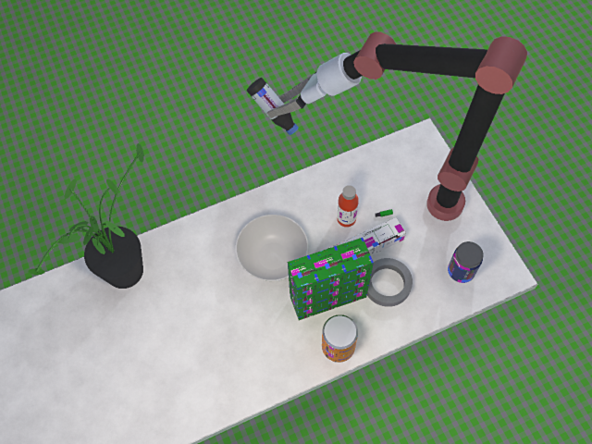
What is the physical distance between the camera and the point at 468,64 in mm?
1263

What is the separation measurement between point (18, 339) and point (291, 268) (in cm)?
65.2

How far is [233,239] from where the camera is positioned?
1685 mm

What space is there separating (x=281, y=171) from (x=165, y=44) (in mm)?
781

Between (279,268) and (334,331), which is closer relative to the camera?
(334,331)

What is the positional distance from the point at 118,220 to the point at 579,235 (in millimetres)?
1649

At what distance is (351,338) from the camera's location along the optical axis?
1459 mm

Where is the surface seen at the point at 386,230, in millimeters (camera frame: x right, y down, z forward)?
(209, 20, 1643)

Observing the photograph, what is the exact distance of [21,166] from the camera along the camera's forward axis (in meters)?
2.688

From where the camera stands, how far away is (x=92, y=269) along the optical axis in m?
1.535

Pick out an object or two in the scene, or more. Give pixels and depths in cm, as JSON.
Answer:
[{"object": "jar", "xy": [465, 262], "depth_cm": 153.9}, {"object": "bottle", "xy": [347, 206], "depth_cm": 160.4}]

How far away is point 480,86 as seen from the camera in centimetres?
127.8

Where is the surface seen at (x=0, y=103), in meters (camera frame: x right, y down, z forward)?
(-1.173, -0.472, 2.819)

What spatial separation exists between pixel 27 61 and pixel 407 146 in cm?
183.8

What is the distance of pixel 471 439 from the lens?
2.215m

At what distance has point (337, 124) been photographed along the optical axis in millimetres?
2745

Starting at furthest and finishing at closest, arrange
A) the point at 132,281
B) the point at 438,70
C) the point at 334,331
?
the point at 132,281 > the point at 334,331 > the point at 438,70

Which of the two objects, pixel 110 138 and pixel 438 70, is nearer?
pixel 438 70
